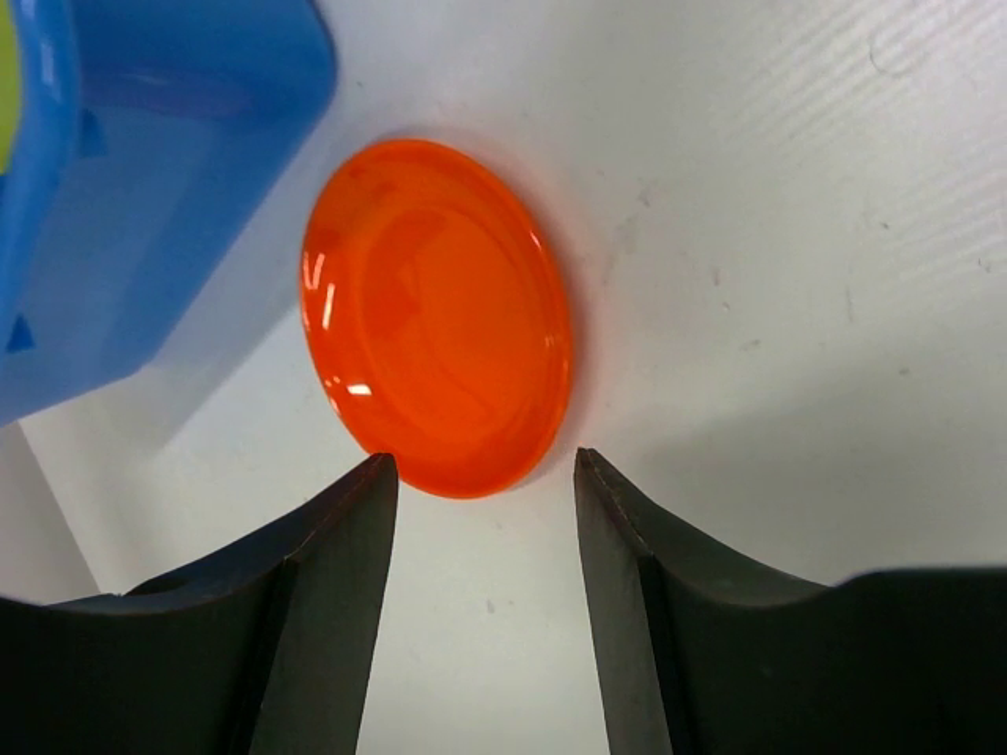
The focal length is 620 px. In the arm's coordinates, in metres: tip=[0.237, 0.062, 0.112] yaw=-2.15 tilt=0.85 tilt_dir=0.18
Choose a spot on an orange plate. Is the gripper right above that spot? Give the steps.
Orange plate: pixel (435, 310)
Spot straight below the gripper: (652, 375)
Gap right in the picture ≈ -0.095 m
Gap up in the picture ≈ 0.014 m
Picture right, in the arm's axes = (cos(yaw), sin(yaw)) = (cos(-2.15), sin(-2.15)) = (-0.547, -0.837)
Picture up, in the arm's axes = (-sin(yaw), cos(yaw)) = (0.837, -0.547)
Move = gap right × picture right + gap up × picture up = -0.095 × (-0.547, -0.837) + 0.014 × (0.837, -0.547) = (0.064, 0.072) m
Target = tip + move = (0.237, 0.062) + (0.064, 0.072) = (0.301, 0.134) m
Length of the move = √(0.064² + 0.072²) = 0.096 m
Lined up (within 0.02 m)? 0.096 ≥ 0.02, so no
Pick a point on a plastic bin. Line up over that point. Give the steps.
Plastic bin: pixel (165, 109)
Spot straight below the gripper: (652, 375)
Gap right in the picture ≈ -0.140 m
Gap up in the picture ≈ 0.090 m
Picture right, in the arm's axes = (cos(yaw), sin(yaw)) = (cos(-2.15), sin(-2.15)) = (-0.547, -0.837)
Picture up, in the arm's axes = (-sin(yaw), cos(yaw)) = (0.837, -0.547)
Move = gap right × picture right + gap up × picture up = -0.140 × (-0.547, -0.837) + 0.090 × (0.837, -0.547) = (0.152, 0.068) m
Target = tip + move = (0.237, 0.062) + (0.152, 0.068) = (0.389, 0.130) m
Length of the move = √(0.152² + 0.068²) = 0.167 m
Lined up before moving (within 0.02 m)? 0.167 ≥ 0.02, so no
